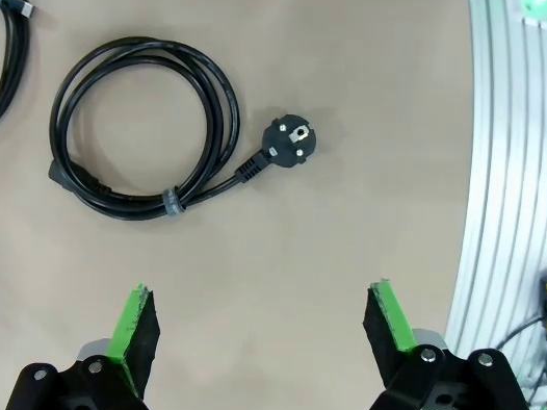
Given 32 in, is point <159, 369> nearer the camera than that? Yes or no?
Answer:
yes
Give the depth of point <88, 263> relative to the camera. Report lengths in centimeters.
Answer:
Maybe 31.8 cm.
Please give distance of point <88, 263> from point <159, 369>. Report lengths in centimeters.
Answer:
I'd say 12.7 cm.
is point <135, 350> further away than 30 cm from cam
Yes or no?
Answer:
no
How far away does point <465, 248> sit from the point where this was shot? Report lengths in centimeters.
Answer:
Estimated at 46.4 cm.
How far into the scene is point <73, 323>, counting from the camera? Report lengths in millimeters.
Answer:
Somewhere near 335 mm.
